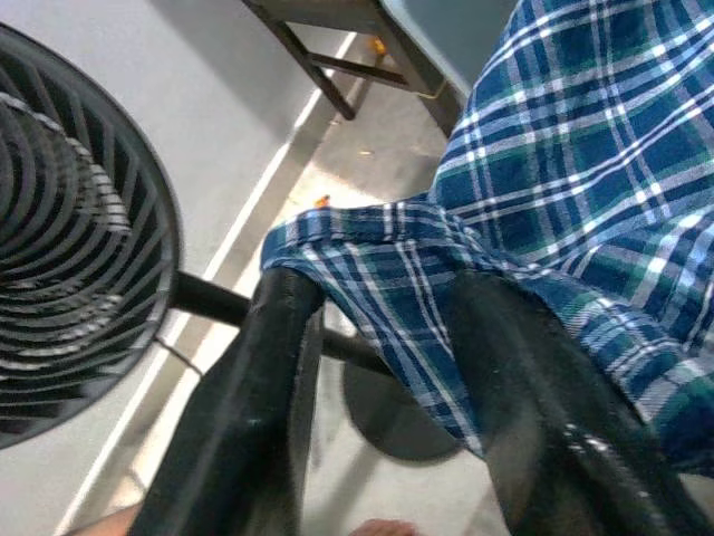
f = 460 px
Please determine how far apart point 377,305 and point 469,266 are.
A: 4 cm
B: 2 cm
B
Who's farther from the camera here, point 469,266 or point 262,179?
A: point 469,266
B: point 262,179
B
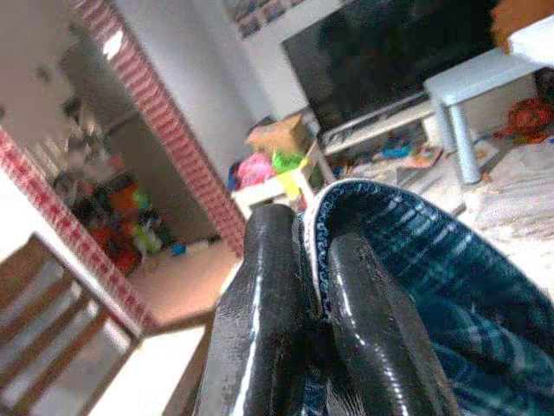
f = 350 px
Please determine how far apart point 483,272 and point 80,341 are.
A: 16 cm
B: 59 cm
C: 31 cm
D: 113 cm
D
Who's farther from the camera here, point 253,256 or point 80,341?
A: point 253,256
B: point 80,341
B
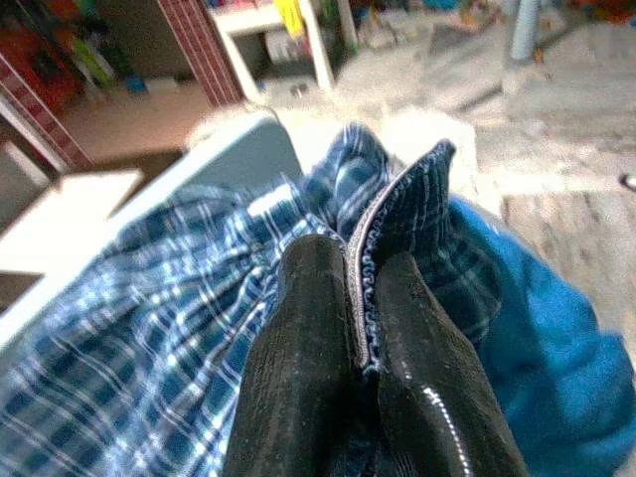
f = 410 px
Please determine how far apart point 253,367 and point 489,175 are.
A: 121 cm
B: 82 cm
A
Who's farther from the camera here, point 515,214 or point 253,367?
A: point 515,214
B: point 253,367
A
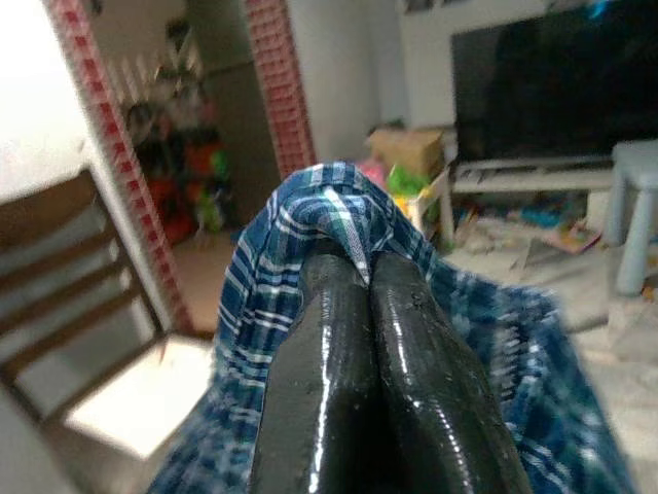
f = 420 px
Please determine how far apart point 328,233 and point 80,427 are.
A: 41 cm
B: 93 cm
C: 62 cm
B
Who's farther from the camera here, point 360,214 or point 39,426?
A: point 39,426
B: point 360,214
A
